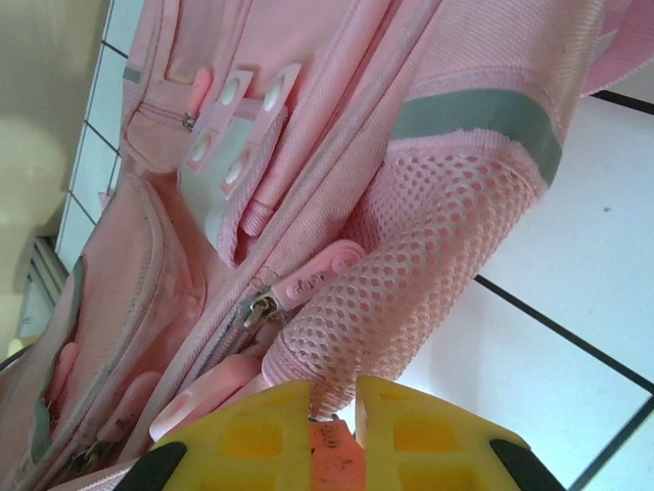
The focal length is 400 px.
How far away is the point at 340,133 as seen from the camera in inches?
4.80

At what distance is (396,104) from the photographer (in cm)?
11.6

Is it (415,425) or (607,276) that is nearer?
(415,425)

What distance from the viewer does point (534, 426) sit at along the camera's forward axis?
0.637ft

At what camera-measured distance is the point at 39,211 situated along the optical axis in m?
0.606

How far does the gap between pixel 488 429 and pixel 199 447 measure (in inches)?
1.84

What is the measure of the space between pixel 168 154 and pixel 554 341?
0.254 metres

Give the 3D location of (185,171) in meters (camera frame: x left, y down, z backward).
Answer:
(0.079, -0.044, -0.224)

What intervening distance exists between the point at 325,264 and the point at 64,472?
0.133m

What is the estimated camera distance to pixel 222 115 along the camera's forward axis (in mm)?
207

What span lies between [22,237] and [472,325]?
67.8cm

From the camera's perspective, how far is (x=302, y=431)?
68mm

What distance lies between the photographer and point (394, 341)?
0.097 m

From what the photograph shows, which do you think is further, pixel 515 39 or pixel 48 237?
pixel 48 237

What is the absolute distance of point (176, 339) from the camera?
0.539 ft

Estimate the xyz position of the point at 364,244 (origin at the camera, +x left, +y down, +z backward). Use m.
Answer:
(-0.012, -0.001, -0.124)

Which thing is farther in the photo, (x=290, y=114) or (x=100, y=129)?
(x=100, y=129)

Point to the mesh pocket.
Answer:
(429, 246)
